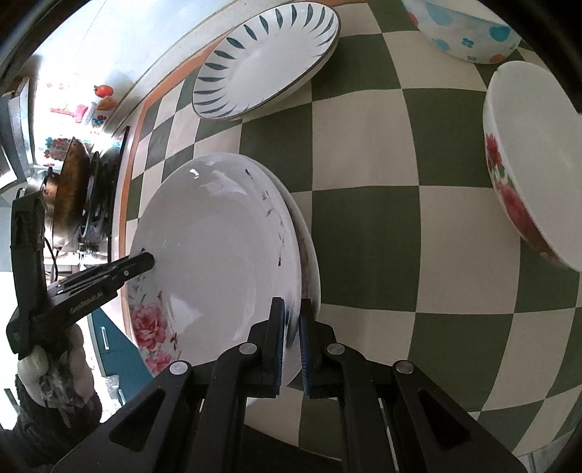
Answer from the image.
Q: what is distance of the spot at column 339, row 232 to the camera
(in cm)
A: approx. 16.4 cm
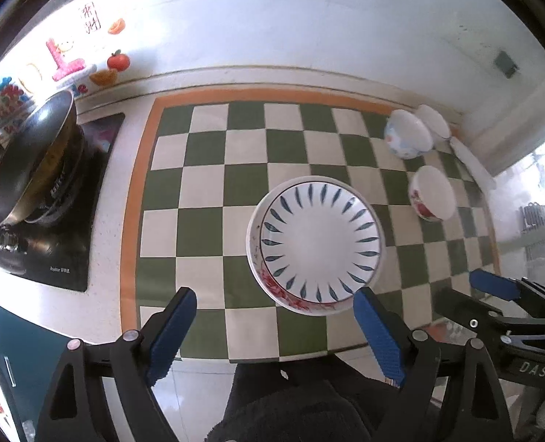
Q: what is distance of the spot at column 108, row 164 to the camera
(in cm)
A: approx. 38.2 cm
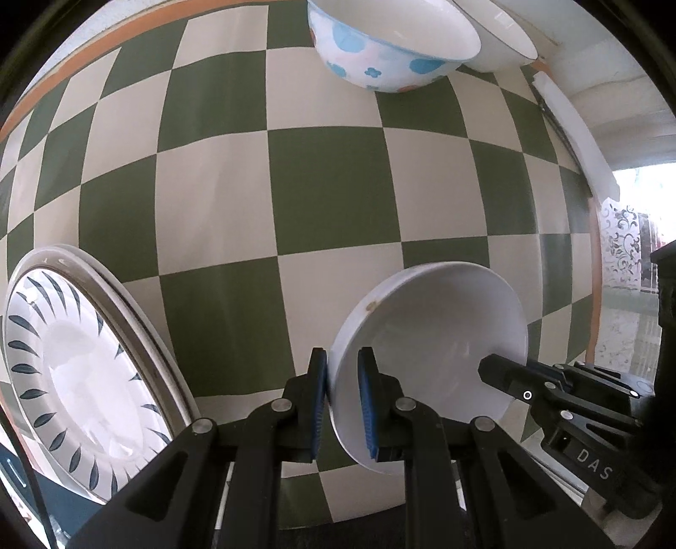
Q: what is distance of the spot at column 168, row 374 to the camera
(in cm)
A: approx. 10.0 cm
